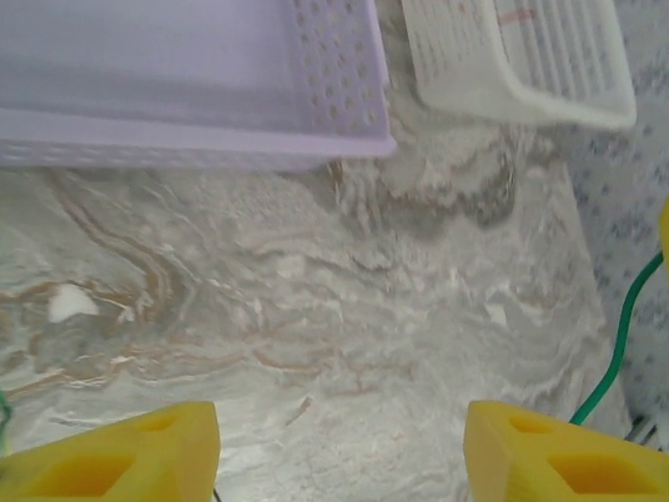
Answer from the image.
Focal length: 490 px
Hey, is the lilac basket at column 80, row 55 within 370 mm of your fingertips right now?

Yes

